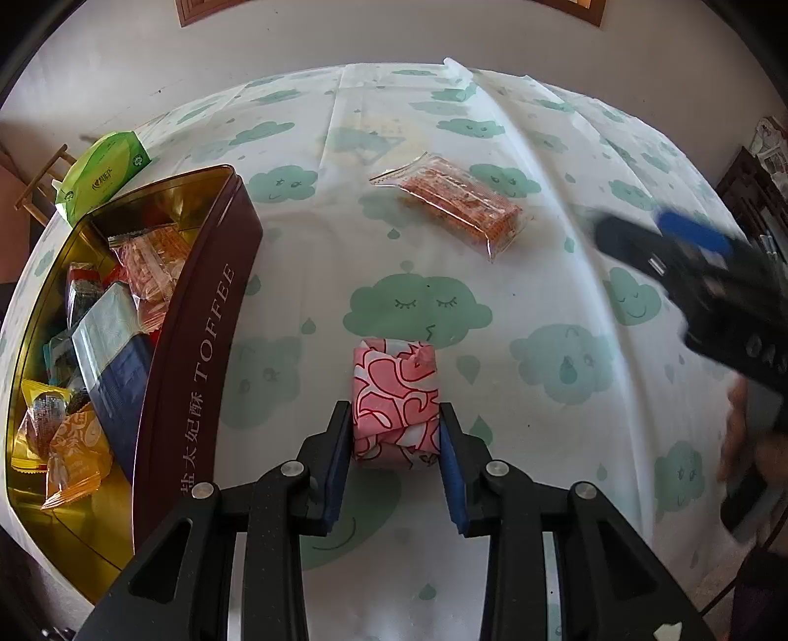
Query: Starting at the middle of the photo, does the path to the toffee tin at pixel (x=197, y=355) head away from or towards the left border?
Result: towards
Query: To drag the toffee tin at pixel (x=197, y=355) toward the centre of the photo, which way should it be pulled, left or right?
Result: right
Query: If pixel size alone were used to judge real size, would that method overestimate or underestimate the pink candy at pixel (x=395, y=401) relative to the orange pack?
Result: overestimate
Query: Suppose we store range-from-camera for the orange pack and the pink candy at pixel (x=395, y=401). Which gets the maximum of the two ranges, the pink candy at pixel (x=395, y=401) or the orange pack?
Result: the orange pack
